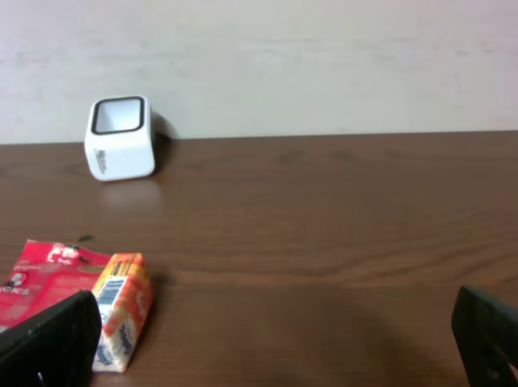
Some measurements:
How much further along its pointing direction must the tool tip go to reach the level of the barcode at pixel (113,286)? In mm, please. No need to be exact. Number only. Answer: 130
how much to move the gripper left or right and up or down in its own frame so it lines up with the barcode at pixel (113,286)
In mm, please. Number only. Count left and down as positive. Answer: +114, +95
